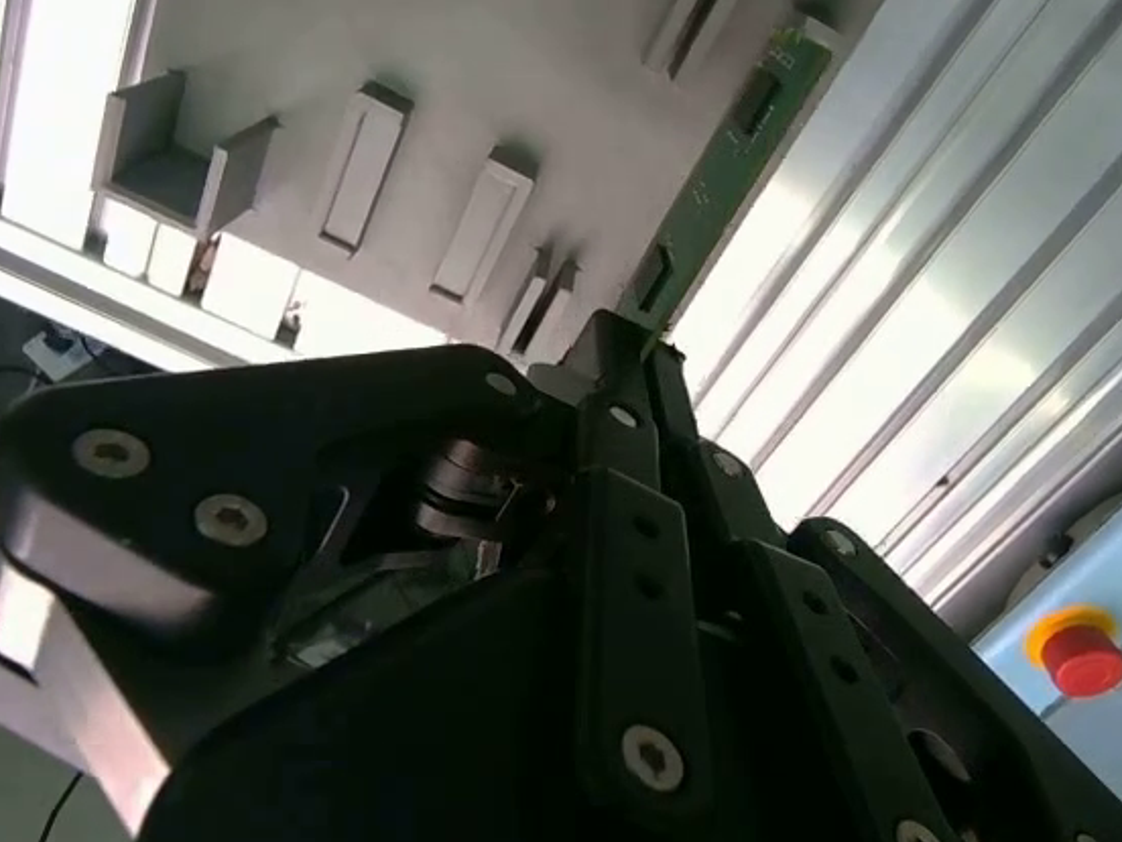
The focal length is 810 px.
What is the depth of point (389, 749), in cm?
6.2
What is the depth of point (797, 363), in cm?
32.5
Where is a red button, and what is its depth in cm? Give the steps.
Location: (1084, 662)
Edges: (1067, 626), (1100, 692)
Size in the image = √((1100 − 1067)² + (692 − 626)²) = 74 px
Real size ≈ 2.9 cm
Distance from the camera = focal length × real size ÷ size in the image = 810 × 2.9 ÷ 74 = 31.7 cm
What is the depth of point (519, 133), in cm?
27.4
